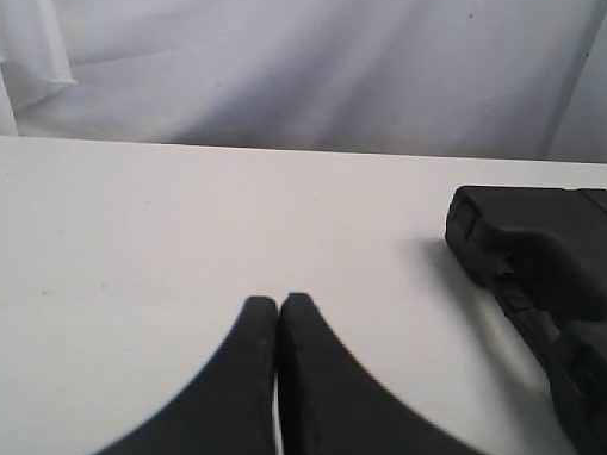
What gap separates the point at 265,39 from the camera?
0.822 m

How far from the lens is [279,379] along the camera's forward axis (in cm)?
10.2

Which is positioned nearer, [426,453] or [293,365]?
[426,453]

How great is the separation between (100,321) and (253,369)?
1.197 ft

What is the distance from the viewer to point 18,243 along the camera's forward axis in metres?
0.497

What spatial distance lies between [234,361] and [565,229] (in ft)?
1.436

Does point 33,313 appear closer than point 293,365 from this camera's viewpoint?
No

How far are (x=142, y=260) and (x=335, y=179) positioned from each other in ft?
0.809

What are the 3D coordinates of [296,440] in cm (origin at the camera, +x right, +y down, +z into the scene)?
(-0.1, 3.0, 8.6)

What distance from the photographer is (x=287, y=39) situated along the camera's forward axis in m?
0.820

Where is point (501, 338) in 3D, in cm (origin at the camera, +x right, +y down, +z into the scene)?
(14.3, 8.0, 43.9)

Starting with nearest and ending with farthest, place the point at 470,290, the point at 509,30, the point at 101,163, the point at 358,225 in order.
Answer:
the point at 470,290 → the point at 358,225 → the point at 101,163 → the point at 509,30

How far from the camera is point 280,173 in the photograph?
653 millimetres

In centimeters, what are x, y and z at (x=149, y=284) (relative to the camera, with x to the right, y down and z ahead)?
(-12.2, 4.5, 46.1)

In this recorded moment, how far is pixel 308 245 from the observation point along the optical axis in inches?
20.72

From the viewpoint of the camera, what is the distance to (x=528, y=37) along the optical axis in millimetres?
856

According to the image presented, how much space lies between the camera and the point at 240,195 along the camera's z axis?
59.9cm

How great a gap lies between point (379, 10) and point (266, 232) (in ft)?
1.440

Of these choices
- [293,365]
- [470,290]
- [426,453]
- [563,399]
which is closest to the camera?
[426,453]

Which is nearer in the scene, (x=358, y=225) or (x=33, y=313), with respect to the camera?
(x=33, y=313)

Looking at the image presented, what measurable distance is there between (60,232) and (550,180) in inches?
20.71

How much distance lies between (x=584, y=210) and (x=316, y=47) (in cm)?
45.9

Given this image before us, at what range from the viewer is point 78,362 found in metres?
0.383
